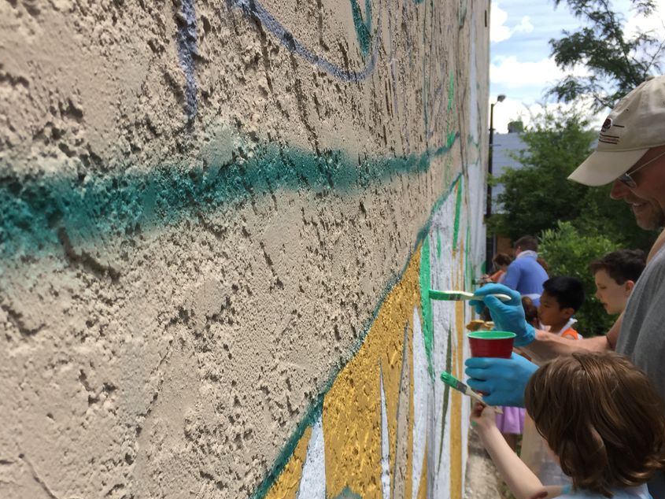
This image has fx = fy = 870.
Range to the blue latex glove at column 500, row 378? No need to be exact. 1.6 m.
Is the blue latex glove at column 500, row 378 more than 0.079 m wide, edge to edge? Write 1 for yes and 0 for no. 1
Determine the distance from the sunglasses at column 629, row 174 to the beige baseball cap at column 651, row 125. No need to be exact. 0.1 m.
